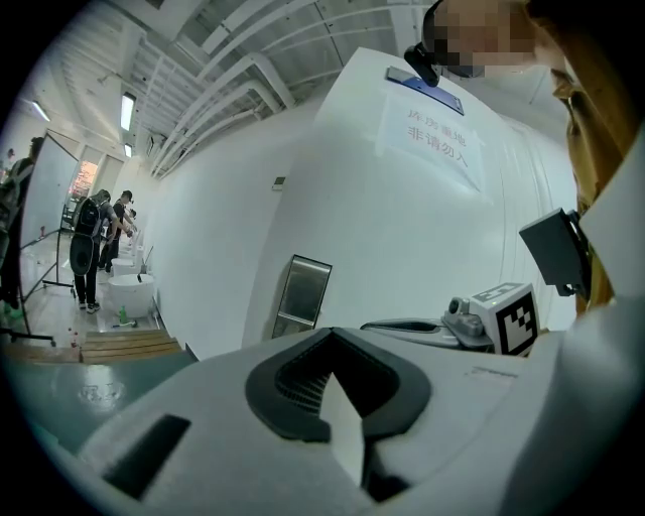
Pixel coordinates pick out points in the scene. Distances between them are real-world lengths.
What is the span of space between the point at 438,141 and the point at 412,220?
248 mm

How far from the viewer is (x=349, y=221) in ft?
0.880

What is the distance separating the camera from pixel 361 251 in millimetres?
266

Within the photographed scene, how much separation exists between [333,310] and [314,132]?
371 millimetres

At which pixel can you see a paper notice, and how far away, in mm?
(429,141), 273 mm

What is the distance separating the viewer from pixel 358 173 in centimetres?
27.1

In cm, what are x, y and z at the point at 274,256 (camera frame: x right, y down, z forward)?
(-9.0, 0.0, 26.6)

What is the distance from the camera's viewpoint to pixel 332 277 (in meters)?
0.264

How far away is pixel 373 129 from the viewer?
275 millimetres

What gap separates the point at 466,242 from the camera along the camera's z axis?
266 millimetres

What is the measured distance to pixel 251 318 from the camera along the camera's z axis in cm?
26.0

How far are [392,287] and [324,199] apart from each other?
207 mm

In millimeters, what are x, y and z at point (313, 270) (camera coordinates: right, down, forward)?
(-19, 25, 261)

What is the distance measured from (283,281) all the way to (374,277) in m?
0.162

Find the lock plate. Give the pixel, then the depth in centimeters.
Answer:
(302, 294), 25.9 centimeters

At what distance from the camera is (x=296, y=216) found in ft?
0.884
